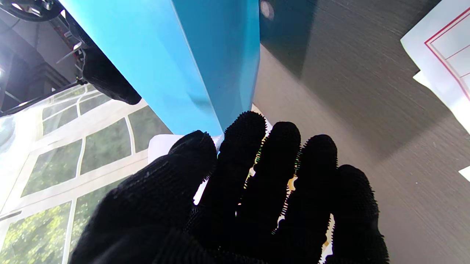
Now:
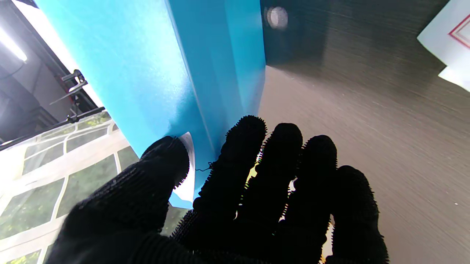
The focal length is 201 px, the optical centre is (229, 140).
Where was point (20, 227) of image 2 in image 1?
[50, 181]
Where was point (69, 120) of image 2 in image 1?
[78, 82]
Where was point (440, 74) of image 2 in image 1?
[414, 77]
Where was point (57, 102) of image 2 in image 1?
[63, 60]
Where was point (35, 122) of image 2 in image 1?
[43, 78]
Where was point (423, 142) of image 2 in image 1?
[395, 130]
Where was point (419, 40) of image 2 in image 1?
[401, 42]
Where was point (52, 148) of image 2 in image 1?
[66, 110]
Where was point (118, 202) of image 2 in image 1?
on the gripper
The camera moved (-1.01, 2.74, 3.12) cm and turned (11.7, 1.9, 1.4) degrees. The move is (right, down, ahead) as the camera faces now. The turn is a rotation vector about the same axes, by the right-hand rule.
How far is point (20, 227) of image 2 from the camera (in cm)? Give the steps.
In image 1: (50, 181)
Lens distortion: too large to triangulate
Estimated depth ≈ 47.3 cm
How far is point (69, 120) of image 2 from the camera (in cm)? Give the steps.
In image 1: (78, 82)
Lens distortion: small
Without the rotation = (78, 82) rotated by (-11.7, -1.9, -1.4) degrees = (72, 127)
Shift in y = 127 - 120 = 7 px, too small to triangulate
Estimated depth ≈ 85.7 cm
